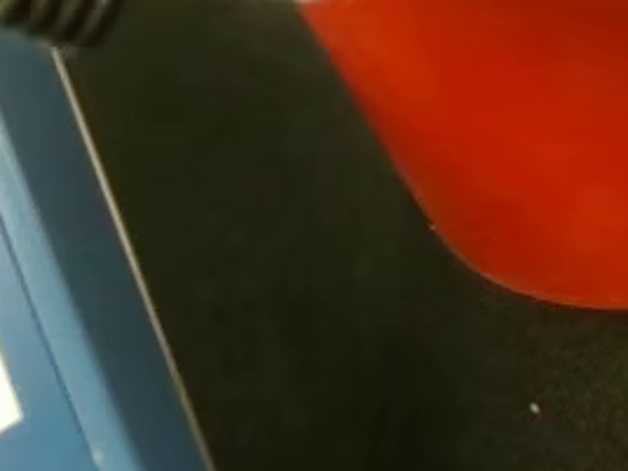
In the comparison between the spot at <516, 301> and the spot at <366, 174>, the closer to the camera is the spot at <516, 301>.
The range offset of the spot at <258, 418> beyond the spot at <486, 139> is 2.5 cm.
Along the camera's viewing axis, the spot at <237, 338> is 19.4 cm out.
